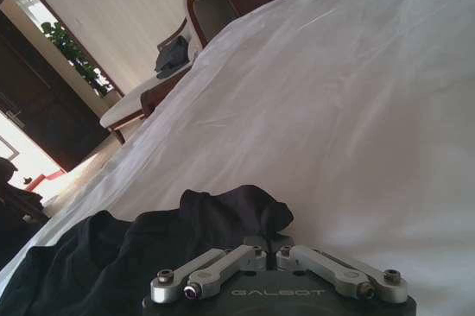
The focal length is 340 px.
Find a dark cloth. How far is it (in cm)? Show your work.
Location: (172, 58)
Edges: (154, 69), (187, 46)
Span in the image = sqrt((187 - 154)^2 + (69 - 46)^2) = 40 px
Real span ≈ 39.2 cm
Distance from the camera = focal length * real span / span in the image = 340 * 39.2 / 40 = 333.2 cm
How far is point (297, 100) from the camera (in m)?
0.41
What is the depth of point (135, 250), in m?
0.31
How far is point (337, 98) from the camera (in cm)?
35.1
